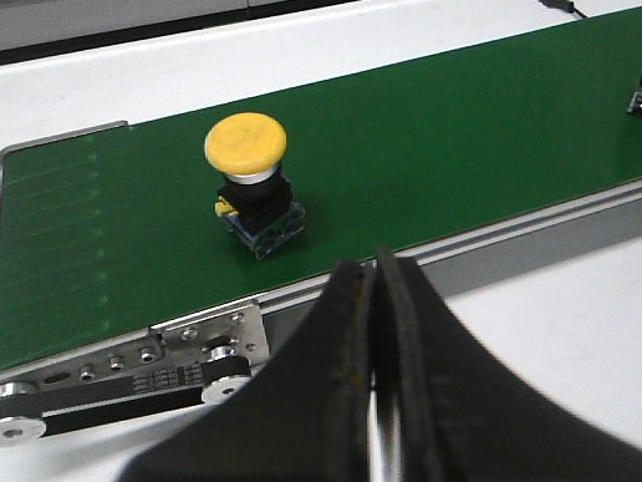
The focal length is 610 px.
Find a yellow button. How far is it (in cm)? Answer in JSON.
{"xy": [244, 143], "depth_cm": 27.9}
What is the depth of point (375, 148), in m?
0.38
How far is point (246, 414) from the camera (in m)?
0.07
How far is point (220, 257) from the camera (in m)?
0.33
